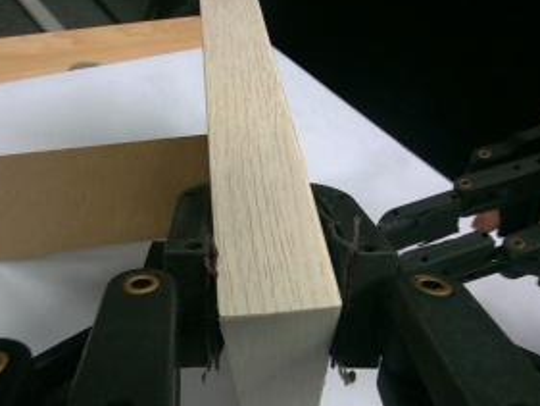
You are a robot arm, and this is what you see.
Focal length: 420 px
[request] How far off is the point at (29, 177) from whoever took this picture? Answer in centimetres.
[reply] About 22.2 centimetres
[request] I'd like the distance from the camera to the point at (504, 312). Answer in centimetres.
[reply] About 38.3 centimetres
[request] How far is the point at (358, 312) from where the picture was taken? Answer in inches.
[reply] About 3.2 inches
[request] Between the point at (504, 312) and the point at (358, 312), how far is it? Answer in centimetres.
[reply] About 36.1 centimetres
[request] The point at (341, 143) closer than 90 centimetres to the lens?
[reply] Yep
